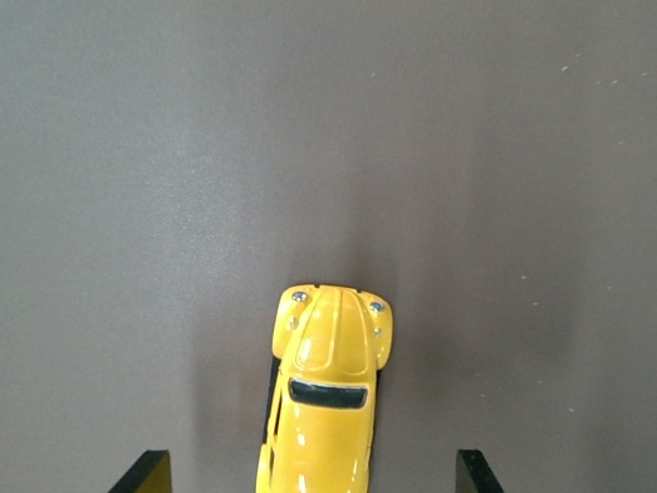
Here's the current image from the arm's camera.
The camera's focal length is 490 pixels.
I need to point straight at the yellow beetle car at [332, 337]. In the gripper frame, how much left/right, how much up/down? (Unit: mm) right 5 millimetres; up 38 millimetres
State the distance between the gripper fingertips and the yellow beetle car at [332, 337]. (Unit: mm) 44 millimetres
